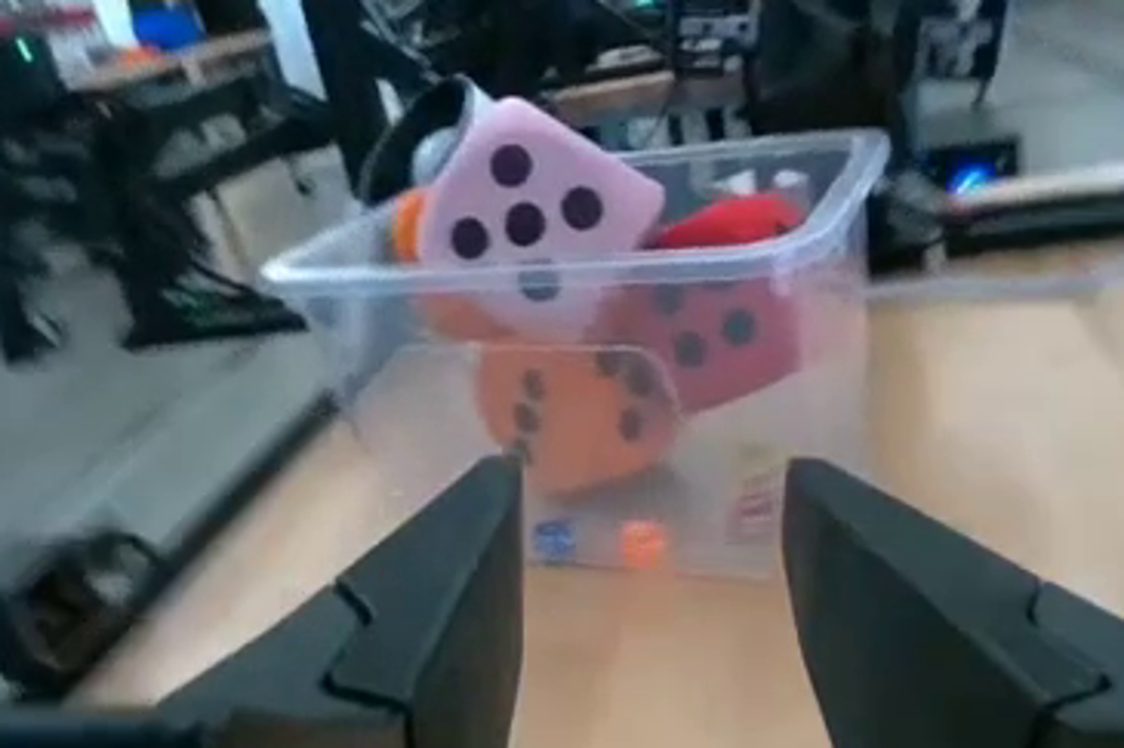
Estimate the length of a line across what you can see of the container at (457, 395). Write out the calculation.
True size: about 20.5 cm
Opposite edges: (327, 353), (863, 353)
Size in the image = 863 - 327 = 536 px
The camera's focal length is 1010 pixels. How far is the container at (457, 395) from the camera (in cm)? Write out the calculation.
Distance = focal length * true size / size in the image = 1010 * 20.5 / 536 = 38.6 cm
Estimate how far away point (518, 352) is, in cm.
36.6
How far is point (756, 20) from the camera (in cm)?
54.7
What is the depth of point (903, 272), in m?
0.718
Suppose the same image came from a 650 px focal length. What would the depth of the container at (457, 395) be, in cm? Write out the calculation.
Distance = focal length * true size / size in the image = 650 * 20.5 / 536 = 24.9 cm
